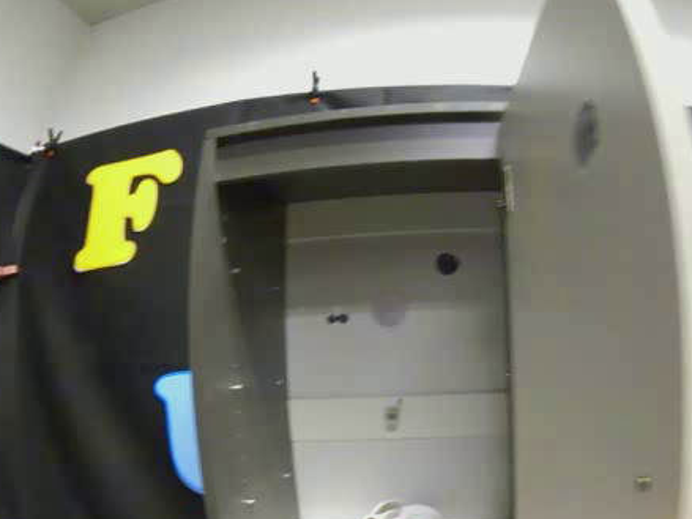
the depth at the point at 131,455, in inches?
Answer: Approx. 36.9 in.
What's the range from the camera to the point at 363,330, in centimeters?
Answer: Approx. 80.8 cm.
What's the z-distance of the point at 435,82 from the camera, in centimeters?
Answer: Approx. 115.7 cm.
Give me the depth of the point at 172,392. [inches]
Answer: Approx. 37.8 in.
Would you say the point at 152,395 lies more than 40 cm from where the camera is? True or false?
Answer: True.
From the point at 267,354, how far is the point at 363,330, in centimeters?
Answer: Approx. 16.2 cm.
